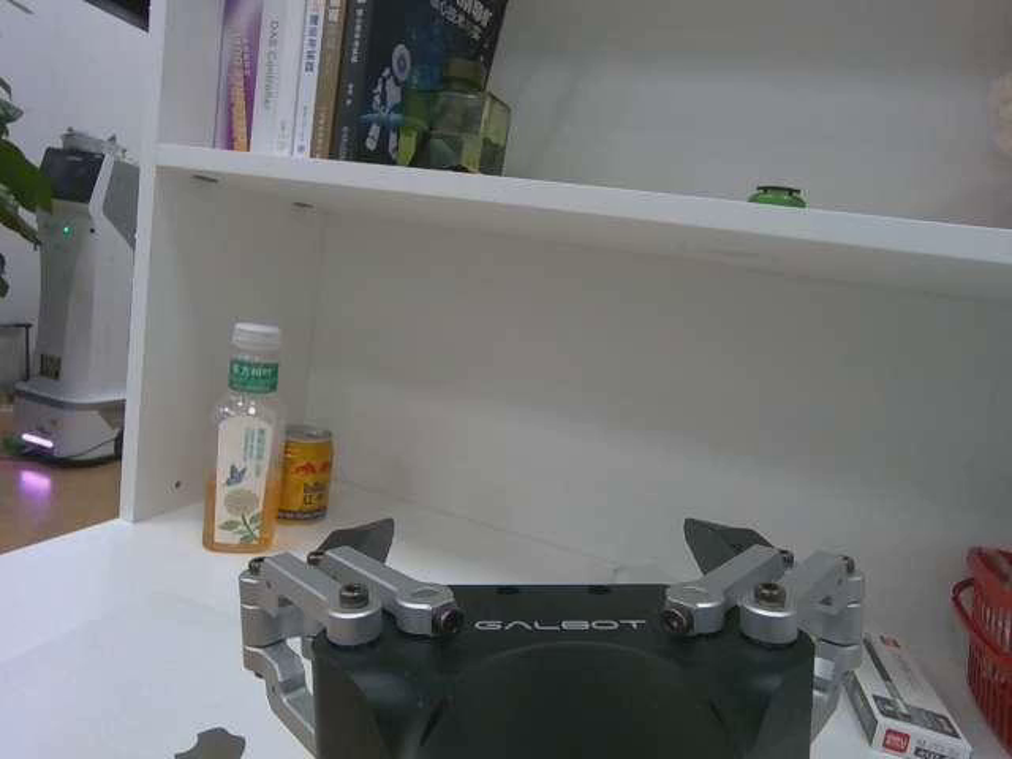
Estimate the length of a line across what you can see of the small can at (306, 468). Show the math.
Real size ≈ 9.3 cm
Edge pixels: (302, 519), (311, 428)
Size in pixels = √((311 − 302)² + (519 − 428)²) = 91 px
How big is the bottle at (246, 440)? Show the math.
Real size ≈ 20.0 cm
Edge pixels: (239, 550), (254, 325)
Size in pixels = √((254 − 239)² + (550 − 325)²) = 225 px
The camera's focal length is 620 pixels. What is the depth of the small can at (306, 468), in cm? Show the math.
Depth = focal length × real size ÷ size in pixels = 620 × 9.3 ÷ 91 = 63.4 cm
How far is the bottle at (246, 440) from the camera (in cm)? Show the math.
Depth = focal length × real size ÷ size in pixels = 620 × 20.0 ÷ 225 = 55.1 cm
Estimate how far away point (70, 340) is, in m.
2.440
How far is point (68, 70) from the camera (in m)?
3.211
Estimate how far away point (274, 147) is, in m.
0.545
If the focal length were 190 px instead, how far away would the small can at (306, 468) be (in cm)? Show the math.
Depth = focal length × real size ÷ size in pixels = 190 × 9.3 ÷ 91 = 19.4 cm
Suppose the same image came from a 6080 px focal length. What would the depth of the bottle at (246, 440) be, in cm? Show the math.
Depth = focal length × real size ÷ size in pixels = 6080 × 20.0 ÷ 225 = 540.4 cm
